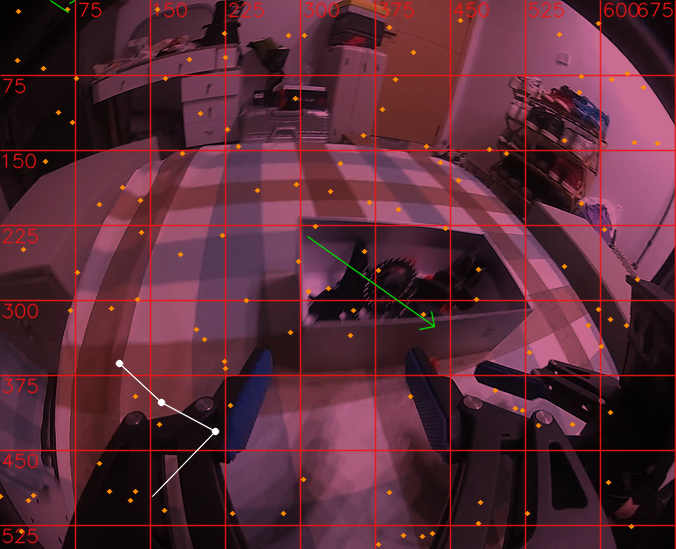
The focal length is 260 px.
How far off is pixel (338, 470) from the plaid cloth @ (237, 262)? I get 7.8 inches.
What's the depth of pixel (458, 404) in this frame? It's 2.9 inches away.
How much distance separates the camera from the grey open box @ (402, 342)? I'd say 6.3 inches.
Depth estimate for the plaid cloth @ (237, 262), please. Approximately 9.3 inches.
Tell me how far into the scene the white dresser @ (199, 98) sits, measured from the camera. That's 39.1 inches.
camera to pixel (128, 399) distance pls 5.2 inches, roughly.
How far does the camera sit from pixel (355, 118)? Roughly 52.3 inches.
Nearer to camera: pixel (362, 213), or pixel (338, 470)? Pixel (338, 470) is in front.
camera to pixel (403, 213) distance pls Its depth is about 13.4 inches.
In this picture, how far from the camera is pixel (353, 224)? Estimated at 7.9 inches.
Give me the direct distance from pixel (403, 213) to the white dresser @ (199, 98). About 56.9 inches.
